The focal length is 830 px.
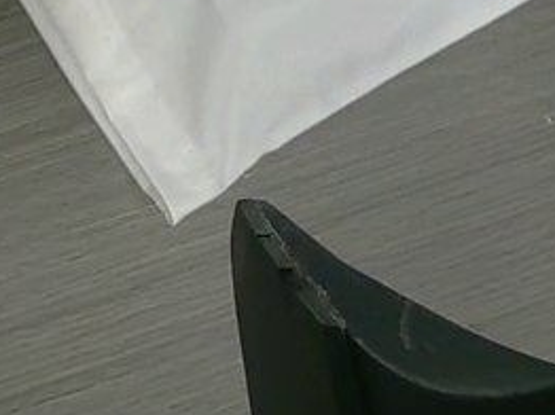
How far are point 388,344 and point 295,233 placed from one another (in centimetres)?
4.3

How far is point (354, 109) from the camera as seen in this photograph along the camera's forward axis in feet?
1.006

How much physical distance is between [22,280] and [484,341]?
0.230 m

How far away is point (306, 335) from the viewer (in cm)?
9.7

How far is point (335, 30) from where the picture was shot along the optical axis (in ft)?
0.965

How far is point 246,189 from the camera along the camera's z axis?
11.97 inches

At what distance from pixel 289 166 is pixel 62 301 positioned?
9.5cm

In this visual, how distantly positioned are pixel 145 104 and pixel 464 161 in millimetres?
122

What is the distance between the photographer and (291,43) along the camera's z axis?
29.1 centimetres

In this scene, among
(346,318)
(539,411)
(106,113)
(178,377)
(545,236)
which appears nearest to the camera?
(539,411)

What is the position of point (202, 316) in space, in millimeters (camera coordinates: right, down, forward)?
(-28, 40, 313)

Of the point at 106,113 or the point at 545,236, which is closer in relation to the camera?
the point at 106,113

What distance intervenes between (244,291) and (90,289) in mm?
175

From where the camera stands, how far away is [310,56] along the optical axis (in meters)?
0.294

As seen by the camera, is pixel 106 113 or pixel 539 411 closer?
pixel 539 411

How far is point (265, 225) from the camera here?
0.419 feet

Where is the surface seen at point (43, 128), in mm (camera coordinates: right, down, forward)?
(-80, -27, 278)

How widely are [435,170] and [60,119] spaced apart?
13.9 centimetres

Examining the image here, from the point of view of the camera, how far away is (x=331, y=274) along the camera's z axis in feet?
0.354

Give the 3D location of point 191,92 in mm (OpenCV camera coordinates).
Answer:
(-30, -40, 286)

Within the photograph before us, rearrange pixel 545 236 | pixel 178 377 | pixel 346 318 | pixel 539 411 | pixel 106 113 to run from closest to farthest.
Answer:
pixel 539 411, pixel 346 318, pixel 106 113, pixel 178 377, pixel 545 236

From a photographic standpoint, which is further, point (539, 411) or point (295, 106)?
point (295, 106)

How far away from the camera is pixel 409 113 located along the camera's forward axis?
12.32 inches
